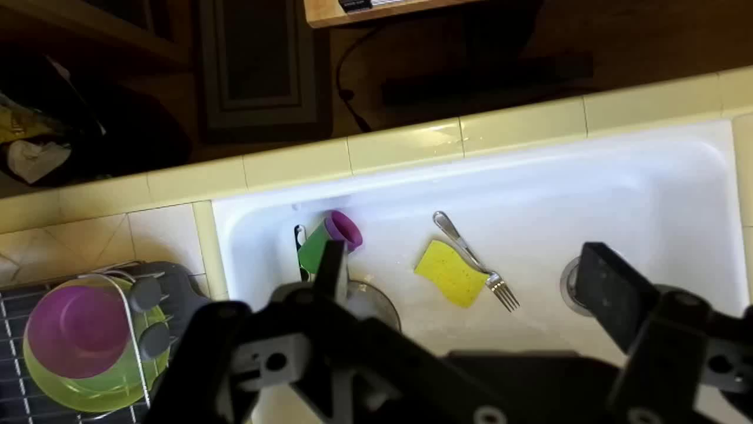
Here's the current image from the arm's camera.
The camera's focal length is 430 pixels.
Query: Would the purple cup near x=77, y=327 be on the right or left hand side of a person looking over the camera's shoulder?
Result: Left
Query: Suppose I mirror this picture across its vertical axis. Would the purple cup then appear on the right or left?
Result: Right
